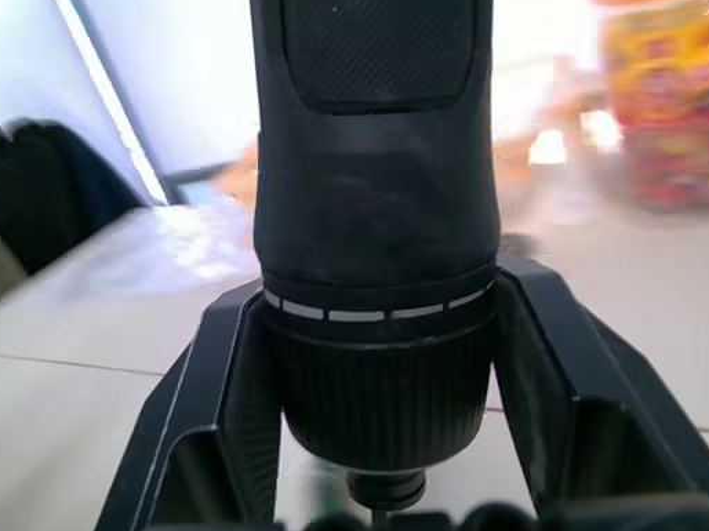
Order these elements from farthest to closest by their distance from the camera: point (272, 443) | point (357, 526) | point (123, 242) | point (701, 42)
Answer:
point (123, 242)
point (701, 42)
point (272, 443)
point (357, 526)

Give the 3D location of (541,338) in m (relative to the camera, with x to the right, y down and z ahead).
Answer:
(0.023, 0.009, 0.068)

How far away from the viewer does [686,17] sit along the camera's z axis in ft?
1.180

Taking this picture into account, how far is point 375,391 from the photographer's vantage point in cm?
7.7

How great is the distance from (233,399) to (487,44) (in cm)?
5.5

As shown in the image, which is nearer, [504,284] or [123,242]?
[504,284]

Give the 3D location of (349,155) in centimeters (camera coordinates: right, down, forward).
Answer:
(-0.1, -1.4, 6.8)

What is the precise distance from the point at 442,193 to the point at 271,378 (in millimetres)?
37

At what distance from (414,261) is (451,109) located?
2.0cm

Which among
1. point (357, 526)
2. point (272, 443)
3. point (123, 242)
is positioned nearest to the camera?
point (357, 526)

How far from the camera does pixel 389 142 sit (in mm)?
68

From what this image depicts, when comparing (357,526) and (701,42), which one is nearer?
(357,526)

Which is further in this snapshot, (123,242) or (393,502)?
(123,242)

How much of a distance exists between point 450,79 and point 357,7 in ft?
0.047

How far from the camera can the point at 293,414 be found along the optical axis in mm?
83

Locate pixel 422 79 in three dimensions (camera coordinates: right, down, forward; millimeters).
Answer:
(8, -23, 67)

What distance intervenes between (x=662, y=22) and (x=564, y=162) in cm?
12.6

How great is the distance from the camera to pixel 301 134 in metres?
0.069

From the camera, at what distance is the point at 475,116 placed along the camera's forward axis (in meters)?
0.071

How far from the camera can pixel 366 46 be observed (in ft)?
0.213

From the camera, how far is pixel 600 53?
1.284ft

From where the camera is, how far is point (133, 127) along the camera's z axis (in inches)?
40.31

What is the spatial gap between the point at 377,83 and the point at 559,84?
427 millimetres
